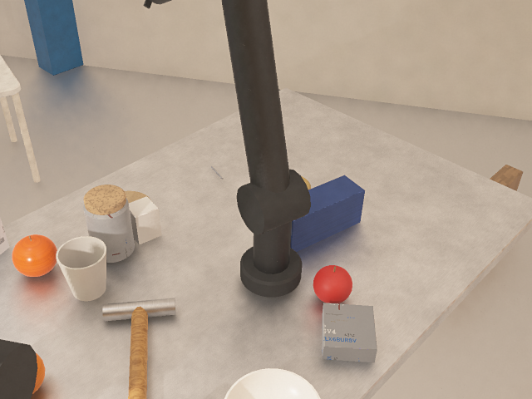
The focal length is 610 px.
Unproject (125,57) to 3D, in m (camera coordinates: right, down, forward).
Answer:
(-0.802, -0.812, 3.515)

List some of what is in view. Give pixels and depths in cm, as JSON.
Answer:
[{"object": "cup", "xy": [82, 256], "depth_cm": 100.3}]

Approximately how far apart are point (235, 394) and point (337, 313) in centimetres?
20.7

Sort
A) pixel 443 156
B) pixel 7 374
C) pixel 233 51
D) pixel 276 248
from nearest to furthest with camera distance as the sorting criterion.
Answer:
pixel 7 374 < pixel 233 51 < pixel 276 248 < pixel 443 156

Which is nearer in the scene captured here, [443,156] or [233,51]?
[233,51]

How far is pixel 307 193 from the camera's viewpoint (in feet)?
3.04

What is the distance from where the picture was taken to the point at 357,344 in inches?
35.11

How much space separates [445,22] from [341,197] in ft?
7.29

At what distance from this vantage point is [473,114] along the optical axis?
3.25m

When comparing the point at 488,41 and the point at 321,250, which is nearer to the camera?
the point at 321,250

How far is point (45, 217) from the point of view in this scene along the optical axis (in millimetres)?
1152

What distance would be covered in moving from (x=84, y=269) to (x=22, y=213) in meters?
1.74

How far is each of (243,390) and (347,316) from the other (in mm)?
200

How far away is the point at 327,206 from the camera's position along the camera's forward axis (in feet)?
3.52

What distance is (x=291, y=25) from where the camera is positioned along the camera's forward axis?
3.18m

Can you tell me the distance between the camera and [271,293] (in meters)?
0.99

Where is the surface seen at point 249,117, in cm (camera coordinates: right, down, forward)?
(-2.3, -11.5, 86.2)

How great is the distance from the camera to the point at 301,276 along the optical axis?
3.422ft
